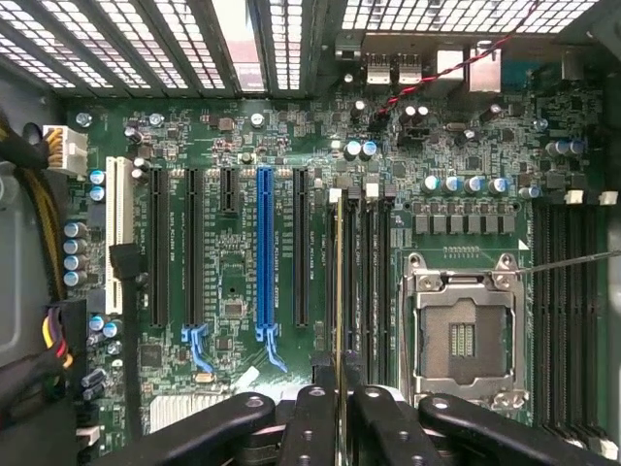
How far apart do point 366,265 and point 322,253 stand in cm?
2.6

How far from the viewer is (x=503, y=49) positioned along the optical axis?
0.205m

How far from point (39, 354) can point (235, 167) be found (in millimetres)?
131

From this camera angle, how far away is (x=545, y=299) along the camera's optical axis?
0.225 m

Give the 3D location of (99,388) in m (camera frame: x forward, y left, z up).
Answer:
(0.216, 0.120, -0.086)

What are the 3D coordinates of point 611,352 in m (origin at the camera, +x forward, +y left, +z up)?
(0.228, -0.182, -0.069)

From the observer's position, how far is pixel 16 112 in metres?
0.190

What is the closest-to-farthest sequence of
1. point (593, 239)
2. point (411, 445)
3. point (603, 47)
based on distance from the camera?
point (411, 445)
point (603, 47)
point (593, 239)

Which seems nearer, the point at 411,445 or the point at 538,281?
the point at 411,445

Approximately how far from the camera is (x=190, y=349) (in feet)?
0.728

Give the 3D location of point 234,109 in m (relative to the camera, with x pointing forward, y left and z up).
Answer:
(0.224, 0.044, 0.076)

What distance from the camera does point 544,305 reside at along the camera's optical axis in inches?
8.84

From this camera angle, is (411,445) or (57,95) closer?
(411,445)

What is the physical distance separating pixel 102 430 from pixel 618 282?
0.319 meters

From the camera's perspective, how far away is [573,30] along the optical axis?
0.622 ft

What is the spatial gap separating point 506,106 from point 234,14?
0.172 metres

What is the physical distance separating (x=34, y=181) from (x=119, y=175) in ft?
0.131

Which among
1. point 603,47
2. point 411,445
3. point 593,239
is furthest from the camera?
point 593,239

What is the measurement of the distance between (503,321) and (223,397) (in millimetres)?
170

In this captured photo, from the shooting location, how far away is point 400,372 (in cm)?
22.4

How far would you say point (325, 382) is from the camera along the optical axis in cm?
12.3

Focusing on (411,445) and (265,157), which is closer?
(411,445)

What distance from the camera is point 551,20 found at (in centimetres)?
18.1
